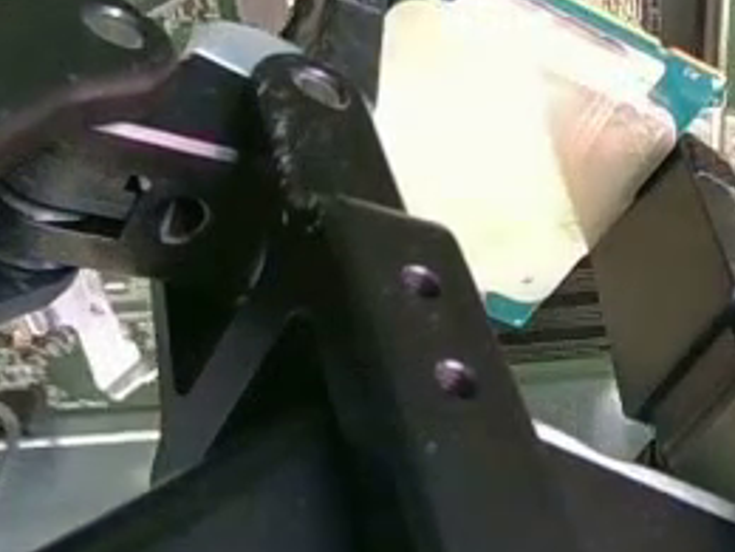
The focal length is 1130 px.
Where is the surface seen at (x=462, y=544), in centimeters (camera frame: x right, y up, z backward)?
(0.6, -1.5, -6.6)

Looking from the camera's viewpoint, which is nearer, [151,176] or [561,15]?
[151,176]

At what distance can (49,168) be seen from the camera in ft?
0.330

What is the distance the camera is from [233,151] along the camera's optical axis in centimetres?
10.7

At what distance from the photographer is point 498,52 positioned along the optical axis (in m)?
0.135

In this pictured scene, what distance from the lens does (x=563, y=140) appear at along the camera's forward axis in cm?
14.3

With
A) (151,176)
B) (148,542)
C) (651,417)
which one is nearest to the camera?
(148,542)

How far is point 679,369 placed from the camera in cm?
12.7

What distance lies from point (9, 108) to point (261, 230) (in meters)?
0.025

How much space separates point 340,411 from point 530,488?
1.4 cm

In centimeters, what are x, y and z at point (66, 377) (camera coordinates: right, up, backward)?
(-7.1, -2.4, -27.6)

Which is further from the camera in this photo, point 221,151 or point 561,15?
point 561,15

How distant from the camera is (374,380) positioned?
76 millimetres

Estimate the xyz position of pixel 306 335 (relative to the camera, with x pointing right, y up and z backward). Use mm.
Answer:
(-5, -4, -89)

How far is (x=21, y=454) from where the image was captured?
0.278m

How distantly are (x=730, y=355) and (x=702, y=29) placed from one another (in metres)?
0.105

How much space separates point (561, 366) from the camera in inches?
10.36

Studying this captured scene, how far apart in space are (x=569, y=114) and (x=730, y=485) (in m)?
0.055

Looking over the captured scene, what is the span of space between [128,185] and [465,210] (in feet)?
0.190

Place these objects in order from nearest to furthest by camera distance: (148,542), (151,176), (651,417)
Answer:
1. (148,542)
2. (151,176)
3. (651,417)

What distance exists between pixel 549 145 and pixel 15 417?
0.561 feet

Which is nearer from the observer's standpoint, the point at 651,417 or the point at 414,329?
the point at 414,329

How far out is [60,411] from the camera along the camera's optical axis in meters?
0.283
